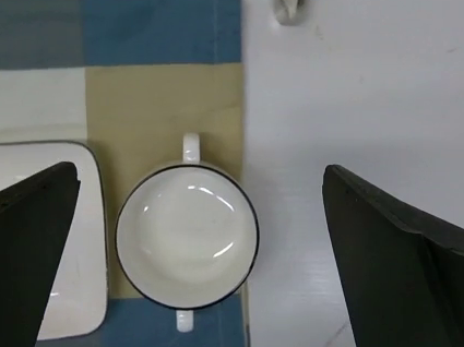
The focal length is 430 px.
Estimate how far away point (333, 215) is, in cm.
13.8
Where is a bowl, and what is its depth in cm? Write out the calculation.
Position in the image: (202, 190)
Opposite edges: (135, 288), (238, 185)
Size in the image = sqrt((238 - 135)^2 + (288 - 185)^2) = 146 px
True size: about 10.6 cm
Distance from the camera = focal length * true size / size in the image = 430 * 10.6 / 146 = 31.2 cm
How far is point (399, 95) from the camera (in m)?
0.378
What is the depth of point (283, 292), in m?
0.369
